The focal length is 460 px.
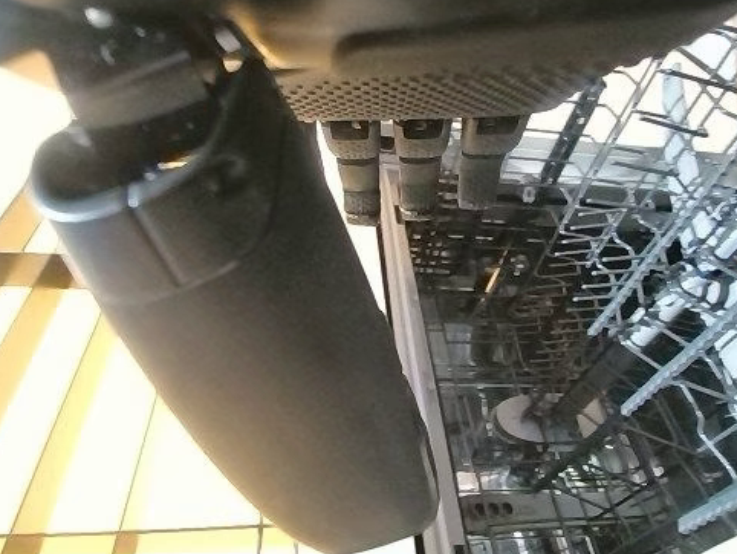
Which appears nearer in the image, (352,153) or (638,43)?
(638,43)

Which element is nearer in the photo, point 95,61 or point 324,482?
point 95,61

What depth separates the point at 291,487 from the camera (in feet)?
0.22

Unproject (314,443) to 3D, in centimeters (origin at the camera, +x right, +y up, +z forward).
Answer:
(-0.7, -2.3, 6.2)

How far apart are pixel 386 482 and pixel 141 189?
53 millimetres

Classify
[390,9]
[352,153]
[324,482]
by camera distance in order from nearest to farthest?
[390,9], [324,482], [352,153]

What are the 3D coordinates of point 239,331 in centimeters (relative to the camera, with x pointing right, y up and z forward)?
(-1.5, -0.6, 5.3)

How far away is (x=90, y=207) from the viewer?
0.152 feet

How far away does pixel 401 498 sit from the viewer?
0.07 meters

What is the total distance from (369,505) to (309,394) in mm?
25

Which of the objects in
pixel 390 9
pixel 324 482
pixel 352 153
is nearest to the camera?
pixel 390 9

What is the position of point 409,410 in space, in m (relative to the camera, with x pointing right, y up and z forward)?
(0.006, -0.021, 0.070)

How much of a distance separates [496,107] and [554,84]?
0.01m

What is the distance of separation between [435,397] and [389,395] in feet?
1.09

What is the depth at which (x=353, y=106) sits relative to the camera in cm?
8.4

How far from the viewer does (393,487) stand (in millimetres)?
71

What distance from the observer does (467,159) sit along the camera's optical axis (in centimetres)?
15.3

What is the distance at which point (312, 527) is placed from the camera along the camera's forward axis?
7.1cm

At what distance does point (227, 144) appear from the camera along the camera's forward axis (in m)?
0.05

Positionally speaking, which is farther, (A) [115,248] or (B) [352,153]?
(B) [352,153]

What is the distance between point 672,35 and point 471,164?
107 mm

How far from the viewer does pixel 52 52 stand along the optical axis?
0.147 ft

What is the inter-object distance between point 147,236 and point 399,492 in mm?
53
